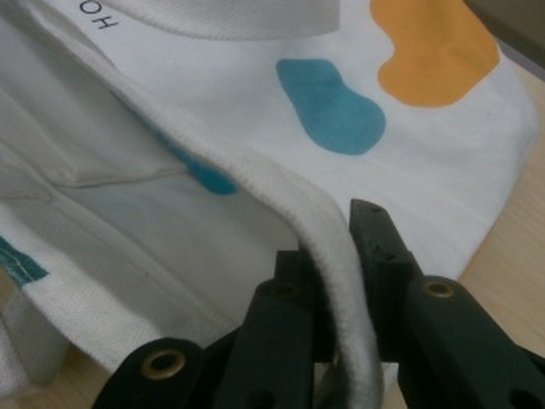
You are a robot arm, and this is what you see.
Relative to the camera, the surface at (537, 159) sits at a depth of 30 centimetres.
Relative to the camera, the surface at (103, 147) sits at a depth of 19 centimetres.
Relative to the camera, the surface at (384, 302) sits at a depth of 7 centimetres.
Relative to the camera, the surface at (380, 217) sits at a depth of 9 centimetres.
